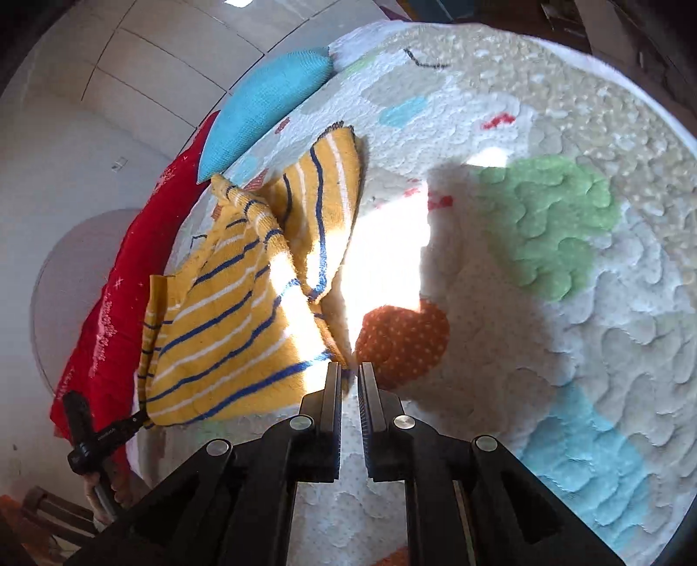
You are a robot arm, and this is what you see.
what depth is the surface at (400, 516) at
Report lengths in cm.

~9.2cm

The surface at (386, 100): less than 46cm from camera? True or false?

true

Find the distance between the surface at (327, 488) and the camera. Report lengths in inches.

~4.8in

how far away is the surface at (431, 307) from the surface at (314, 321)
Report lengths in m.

~0.065m

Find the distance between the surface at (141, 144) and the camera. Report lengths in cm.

~157.4cm

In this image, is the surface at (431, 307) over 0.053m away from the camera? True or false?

true

